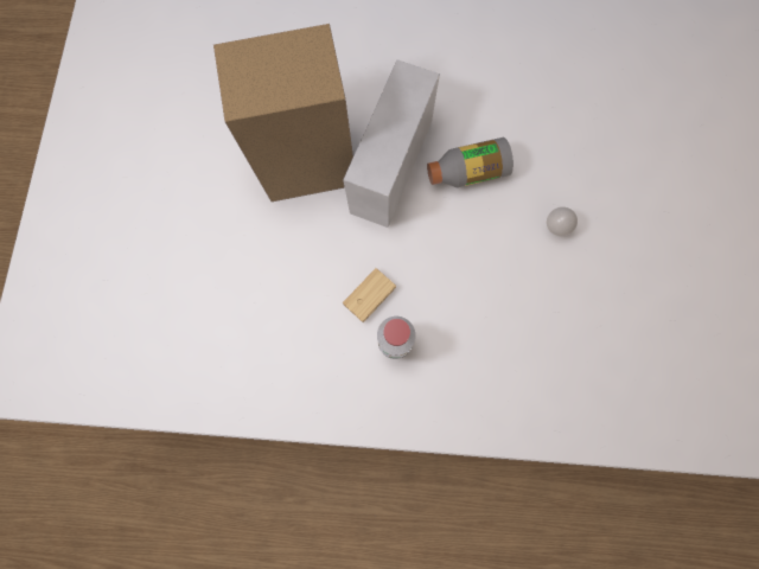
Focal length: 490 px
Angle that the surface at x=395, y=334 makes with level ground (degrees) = 0
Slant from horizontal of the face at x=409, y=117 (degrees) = 0
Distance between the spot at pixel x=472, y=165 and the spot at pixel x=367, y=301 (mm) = 228
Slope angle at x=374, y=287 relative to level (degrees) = 0
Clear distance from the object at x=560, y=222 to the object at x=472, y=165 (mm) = 74
